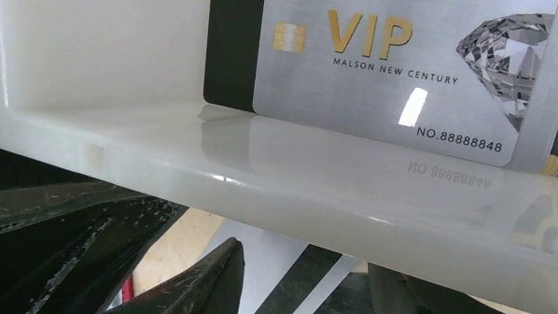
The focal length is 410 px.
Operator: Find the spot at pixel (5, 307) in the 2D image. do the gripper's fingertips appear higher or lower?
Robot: higher
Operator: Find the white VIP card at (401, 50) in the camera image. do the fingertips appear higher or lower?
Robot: lower
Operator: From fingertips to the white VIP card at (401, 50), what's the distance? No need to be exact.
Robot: 0.07m
